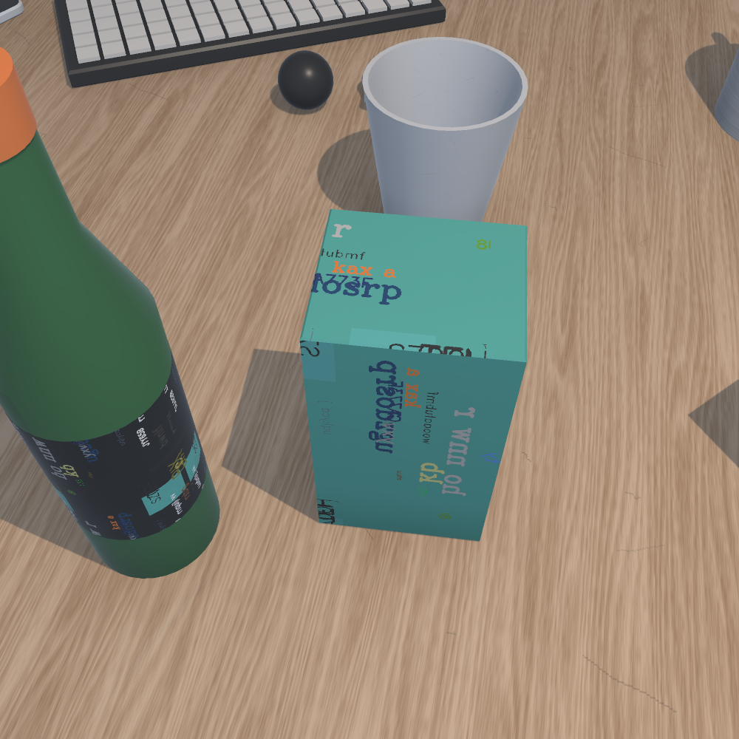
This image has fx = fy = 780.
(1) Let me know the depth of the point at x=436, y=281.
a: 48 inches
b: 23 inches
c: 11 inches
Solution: c
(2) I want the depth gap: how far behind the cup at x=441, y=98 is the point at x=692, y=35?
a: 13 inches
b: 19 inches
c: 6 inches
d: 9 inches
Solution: c
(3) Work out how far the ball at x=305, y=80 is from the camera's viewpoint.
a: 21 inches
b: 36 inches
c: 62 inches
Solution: a
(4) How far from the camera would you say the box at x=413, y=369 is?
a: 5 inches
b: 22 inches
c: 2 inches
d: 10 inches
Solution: d
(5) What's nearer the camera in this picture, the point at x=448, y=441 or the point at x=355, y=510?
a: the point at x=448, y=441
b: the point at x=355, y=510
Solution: a
